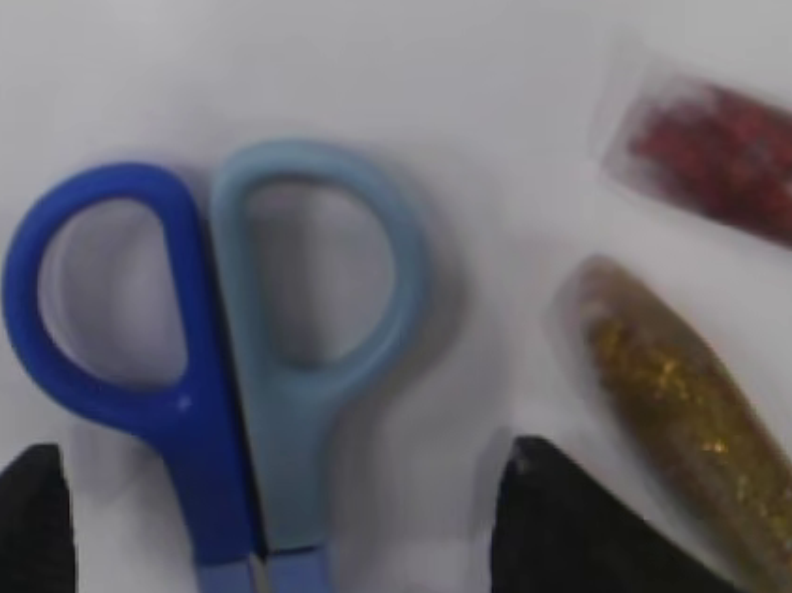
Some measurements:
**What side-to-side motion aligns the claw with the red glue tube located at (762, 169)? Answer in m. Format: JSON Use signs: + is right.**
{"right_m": 0.054}

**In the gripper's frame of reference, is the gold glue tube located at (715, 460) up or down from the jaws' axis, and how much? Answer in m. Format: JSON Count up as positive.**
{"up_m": 0.007}

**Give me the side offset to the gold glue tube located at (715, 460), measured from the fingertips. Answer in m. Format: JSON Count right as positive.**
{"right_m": 0.053}

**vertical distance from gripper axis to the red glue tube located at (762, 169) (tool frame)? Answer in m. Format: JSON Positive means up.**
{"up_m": 0.041}

